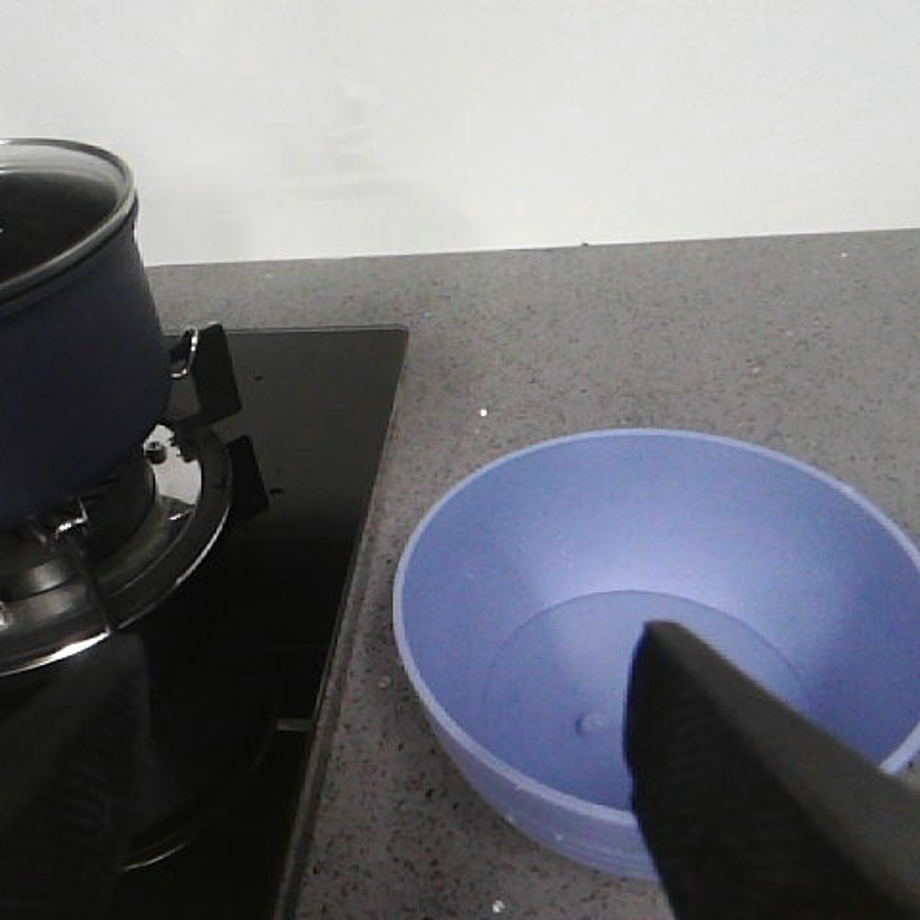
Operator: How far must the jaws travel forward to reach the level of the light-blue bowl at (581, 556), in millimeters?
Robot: 204 mm
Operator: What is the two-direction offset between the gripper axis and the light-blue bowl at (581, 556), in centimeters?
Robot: right by 7 cm; down by 9 cm
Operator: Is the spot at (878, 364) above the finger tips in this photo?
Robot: yes
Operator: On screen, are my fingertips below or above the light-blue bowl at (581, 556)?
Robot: below
